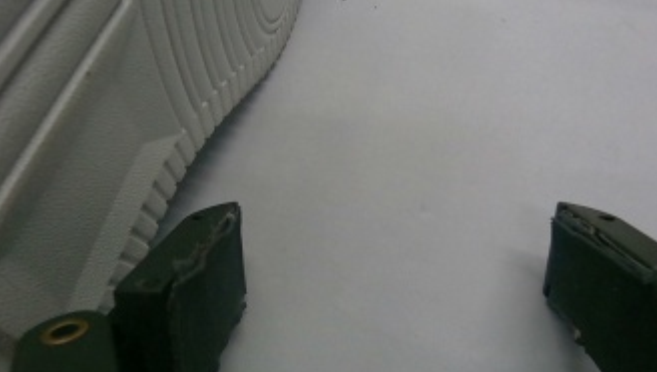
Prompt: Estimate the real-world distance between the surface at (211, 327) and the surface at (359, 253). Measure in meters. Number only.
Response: 0.047

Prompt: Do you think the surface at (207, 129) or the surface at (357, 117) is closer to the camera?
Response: surface at (207, 129)

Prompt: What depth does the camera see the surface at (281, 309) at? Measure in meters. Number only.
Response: 0.104

